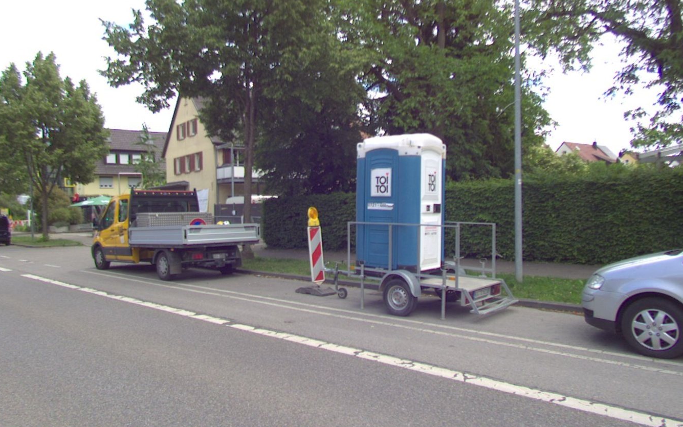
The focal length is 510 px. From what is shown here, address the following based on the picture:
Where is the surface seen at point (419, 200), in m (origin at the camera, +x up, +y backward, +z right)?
(0.19, -7.92, 1.18)

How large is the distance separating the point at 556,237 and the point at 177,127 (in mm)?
35108

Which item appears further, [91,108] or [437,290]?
[91,108]

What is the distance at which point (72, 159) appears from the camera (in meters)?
27.1

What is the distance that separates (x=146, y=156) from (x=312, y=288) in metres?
51.2

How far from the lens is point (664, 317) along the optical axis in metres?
5.36

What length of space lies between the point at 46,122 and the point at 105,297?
840 inches

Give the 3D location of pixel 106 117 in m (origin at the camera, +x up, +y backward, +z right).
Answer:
(5.63, -29.97, -14.19)

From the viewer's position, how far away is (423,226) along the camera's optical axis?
8019mm

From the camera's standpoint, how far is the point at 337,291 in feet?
33.3

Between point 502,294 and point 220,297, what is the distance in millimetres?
5067

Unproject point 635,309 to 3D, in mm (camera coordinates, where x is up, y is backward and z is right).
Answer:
(-999, -5683, 3143)

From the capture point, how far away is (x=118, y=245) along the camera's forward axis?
44.7 ft

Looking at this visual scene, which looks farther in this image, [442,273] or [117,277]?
[117,277]

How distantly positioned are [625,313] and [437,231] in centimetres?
313

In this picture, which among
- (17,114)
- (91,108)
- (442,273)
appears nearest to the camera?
(442,273)

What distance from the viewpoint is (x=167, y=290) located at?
35.7 feet

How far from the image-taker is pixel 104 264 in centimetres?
1450

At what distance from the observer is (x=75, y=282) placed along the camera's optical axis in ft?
40.3

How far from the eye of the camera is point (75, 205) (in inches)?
1795

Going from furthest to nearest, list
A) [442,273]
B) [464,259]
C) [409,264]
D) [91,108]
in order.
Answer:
1. [91,108]
2. [442,273]
3. [409,264]
4. [464,259]

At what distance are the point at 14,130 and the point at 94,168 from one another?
443cm

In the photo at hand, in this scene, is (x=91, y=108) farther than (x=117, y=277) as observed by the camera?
Yes
